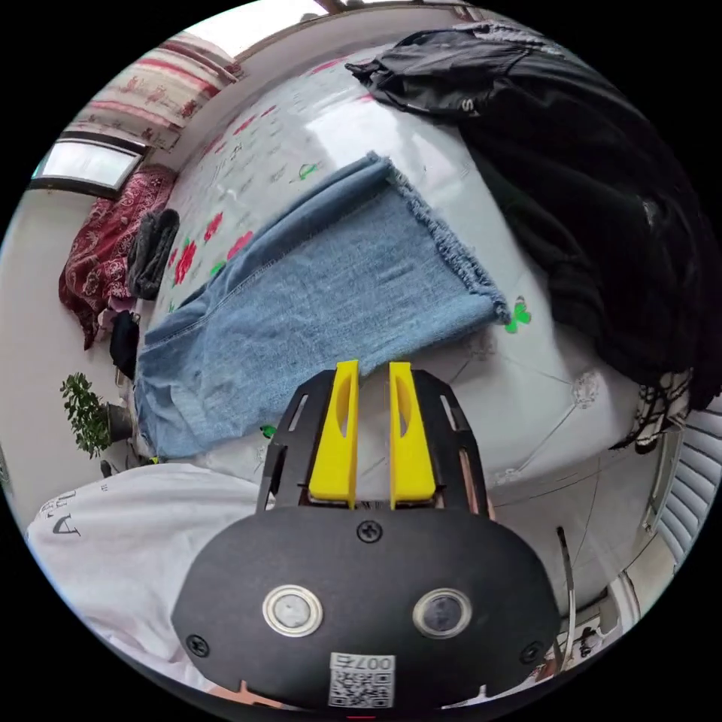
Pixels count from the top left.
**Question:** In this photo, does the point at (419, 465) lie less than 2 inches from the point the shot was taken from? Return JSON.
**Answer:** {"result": false}

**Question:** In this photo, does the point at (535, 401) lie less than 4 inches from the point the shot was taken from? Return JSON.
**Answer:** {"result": false}

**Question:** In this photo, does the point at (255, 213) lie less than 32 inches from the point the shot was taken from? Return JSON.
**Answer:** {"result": true}

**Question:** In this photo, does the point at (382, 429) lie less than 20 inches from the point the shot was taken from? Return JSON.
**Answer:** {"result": true}

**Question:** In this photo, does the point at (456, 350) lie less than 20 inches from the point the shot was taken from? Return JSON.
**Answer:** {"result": true}

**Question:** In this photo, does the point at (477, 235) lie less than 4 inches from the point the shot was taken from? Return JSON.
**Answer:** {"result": false}

